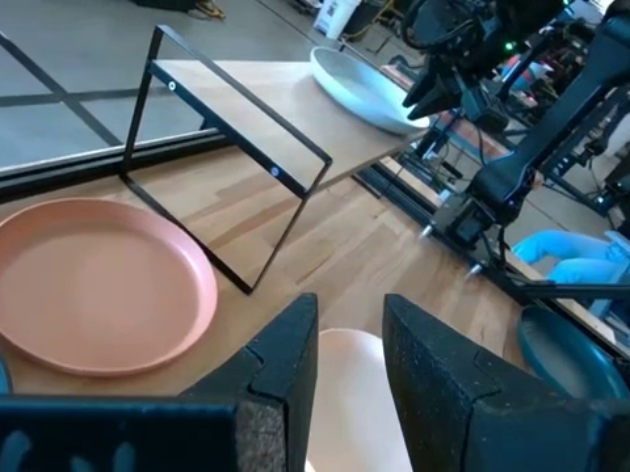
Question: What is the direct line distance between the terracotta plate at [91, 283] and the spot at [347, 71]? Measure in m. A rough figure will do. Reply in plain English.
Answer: ~0.46 m

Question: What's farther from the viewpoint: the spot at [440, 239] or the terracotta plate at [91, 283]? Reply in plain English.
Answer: the spot at [440, 239]

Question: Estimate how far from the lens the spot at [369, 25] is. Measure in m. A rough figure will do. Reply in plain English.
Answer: It's roughly 4.57 m from the lens.

